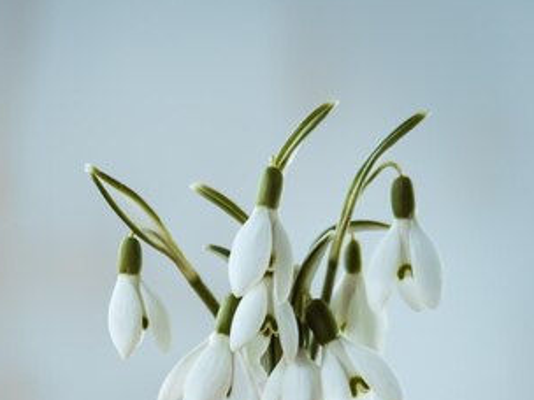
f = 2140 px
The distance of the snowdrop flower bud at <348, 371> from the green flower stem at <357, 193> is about 1.1 in.
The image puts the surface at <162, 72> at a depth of 22.0 in.
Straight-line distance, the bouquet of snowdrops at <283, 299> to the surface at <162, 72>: 9.3 in.
